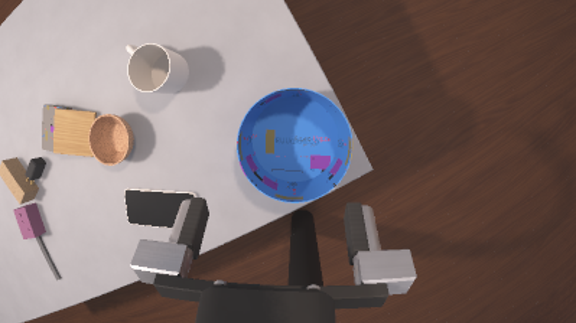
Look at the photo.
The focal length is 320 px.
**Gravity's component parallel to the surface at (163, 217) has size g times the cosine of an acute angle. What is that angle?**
90°

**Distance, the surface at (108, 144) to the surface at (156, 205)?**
14 cm

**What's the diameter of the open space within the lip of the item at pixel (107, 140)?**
8 cm

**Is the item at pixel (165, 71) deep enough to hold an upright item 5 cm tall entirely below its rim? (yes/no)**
yes

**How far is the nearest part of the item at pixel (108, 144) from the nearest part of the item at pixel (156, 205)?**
6 cm

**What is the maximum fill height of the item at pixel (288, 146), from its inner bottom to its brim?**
9 cm

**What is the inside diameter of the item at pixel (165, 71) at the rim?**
7 cm

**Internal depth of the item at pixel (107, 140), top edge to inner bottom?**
4 cm

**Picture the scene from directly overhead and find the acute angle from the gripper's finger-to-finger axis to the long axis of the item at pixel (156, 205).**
1°

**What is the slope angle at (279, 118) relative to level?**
0°

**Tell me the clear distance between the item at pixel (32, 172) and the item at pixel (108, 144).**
17 cm

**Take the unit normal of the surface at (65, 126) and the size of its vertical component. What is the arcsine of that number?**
67°

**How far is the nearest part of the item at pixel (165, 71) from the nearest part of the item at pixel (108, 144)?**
7 cm

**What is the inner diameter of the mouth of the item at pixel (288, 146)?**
15 cm

